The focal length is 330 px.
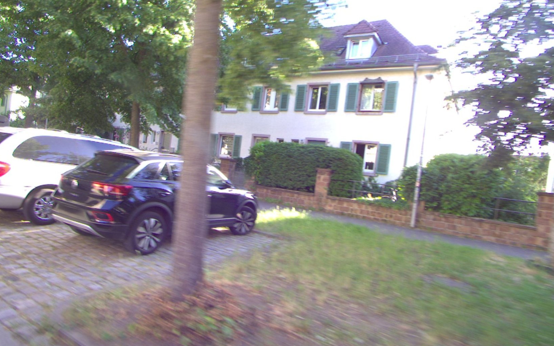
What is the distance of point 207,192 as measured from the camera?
2.89 metres

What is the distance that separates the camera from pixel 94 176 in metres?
4.93

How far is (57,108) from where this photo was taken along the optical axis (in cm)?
1201

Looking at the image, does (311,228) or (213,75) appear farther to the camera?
(311,228)

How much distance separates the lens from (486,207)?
996cm

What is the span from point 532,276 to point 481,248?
1743mm

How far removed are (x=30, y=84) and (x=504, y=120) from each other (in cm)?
1829

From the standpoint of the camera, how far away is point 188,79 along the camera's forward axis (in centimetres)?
276

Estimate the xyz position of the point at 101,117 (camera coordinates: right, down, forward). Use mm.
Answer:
(-6925, -2116, 13212)

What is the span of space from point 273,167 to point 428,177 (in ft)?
19.4

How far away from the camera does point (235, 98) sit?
4142 mm

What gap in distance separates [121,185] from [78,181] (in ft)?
2.33

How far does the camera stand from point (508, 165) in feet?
21.6

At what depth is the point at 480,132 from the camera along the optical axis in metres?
6.62

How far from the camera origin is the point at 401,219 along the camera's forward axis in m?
11.0

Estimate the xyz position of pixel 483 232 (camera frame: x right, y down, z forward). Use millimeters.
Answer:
(6087, 1701, 9763)

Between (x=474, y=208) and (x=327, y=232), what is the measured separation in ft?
17.2

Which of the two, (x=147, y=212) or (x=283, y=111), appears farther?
(x=283, y=111)

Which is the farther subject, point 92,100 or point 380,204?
point 92,100

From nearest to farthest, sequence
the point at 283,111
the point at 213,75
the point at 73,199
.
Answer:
1. the point at 213,75
2. the point at 73,199
3. the point at 283,111

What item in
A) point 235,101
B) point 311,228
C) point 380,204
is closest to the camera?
point 235,101

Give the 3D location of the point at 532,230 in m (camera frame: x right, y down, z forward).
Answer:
(7.07, 1.53, 9.12)

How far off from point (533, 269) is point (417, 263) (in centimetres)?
222
